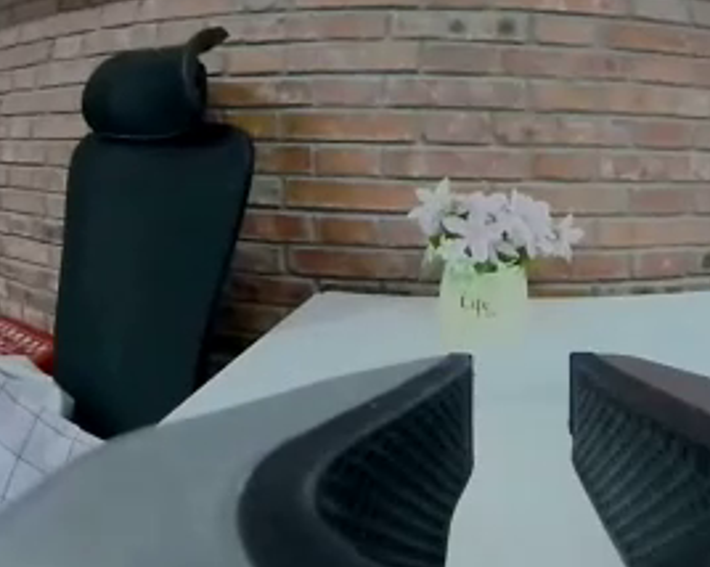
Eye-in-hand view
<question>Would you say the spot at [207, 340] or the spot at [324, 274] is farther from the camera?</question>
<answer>Looks like the spot at [324, 274].</answer>
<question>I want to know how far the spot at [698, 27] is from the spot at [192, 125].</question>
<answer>Approximately 85.3 cm.</answer>
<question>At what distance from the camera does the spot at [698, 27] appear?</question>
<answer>Around 41.6 cm.</answer>
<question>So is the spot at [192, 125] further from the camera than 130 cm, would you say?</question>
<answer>No.</answer>
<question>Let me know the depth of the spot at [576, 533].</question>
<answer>21.8 cm from the camera.</answer>
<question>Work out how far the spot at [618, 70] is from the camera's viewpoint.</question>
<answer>Roughly 49.4 cm.</answer>
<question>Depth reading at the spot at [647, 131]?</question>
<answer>50.9 cm from the camera.</answer>
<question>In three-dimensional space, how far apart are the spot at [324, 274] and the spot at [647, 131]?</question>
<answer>My estimate is 63.0 cm.</answer>
